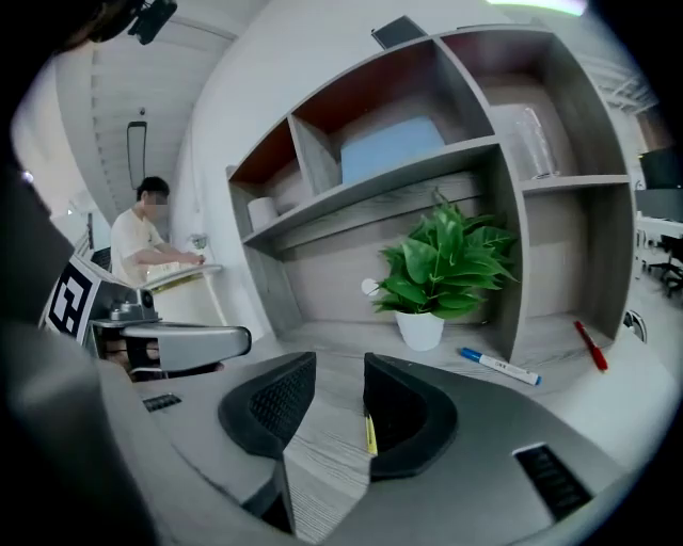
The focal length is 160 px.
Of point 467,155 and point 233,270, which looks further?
point 233,270

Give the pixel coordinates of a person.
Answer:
(149, 240)

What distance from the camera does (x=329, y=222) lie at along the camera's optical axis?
1.333 ft

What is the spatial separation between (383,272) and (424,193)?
20.3cm

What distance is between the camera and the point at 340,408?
21.2 centimetres

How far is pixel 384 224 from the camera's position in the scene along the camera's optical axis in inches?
14.00

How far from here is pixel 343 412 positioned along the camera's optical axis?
8.05 inches

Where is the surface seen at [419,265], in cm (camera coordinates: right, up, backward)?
(11.3, 1.0, -21.5)

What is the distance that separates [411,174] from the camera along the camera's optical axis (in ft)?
0.73

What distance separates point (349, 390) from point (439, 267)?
25.4cm

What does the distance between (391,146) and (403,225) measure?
0.542 ft

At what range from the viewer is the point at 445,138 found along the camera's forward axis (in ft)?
0.75

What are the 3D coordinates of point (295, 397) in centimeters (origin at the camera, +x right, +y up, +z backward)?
(-2.4, -6.8, -7.3)

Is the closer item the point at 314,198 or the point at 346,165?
the point at 314,198

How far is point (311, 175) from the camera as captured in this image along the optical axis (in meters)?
0.28

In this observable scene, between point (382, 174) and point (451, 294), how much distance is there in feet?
0.70

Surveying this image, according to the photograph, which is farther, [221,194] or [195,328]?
[221,194]

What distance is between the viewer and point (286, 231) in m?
0.49

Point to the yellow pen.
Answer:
[368,433]
